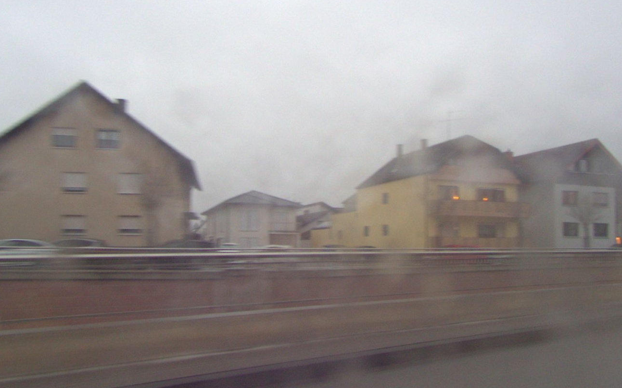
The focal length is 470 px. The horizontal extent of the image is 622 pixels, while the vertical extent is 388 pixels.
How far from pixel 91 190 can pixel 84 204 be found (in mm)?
997

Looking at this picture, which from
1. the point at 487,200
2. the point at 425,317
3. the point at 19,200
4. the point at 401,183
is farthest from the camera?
the point at 401,183

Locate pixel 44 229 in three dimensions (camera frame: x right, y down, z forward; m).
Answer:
(-17.07, 2.20, 29.17)

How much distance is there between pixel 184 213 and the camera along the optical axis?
3900cm

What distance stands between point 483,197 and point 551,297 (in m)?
31.7

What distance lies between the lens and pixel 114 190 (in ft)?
98.9

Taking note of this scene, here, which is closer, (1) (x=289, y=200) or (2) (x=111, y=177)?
(2) (x=111, y=177)

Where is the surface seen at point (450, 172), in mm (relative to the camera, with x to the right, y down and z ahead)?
(11010, -1570, 38842)

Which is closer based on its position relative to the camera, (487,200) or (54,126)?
(54,126)

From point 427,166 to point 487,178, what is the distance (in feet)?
20.2

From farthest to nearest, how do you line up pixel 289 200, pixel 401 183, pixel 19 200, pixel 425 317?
1. pixel 289 200
2. pixel 401 183
3. pixel 19 200
4. pixel 425 317

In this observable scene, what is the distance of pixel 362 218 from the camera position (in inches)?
1872

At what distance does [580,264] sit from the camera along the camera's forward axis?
31.0 feet

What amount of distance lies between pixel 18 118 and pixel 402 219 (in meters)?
29.6

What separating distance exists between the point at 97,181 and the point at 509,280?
27915mm

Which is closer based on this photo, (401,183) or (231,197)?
(401,183)

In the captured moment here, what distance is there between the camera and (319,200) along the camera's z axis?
71.1 metres

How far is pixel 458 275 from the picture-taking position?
7536 millimetres

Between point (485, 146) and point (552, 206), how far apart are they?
9399 millimetres

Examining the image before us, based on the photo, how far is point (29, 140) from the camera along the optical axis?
29421 mm

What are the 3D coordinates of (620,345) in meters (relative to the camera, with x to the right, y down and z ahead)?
(4.12, 1.95, 6.49)

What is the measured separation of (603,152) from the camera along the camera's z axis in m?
45.9

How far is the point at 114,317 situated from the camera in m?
13.9
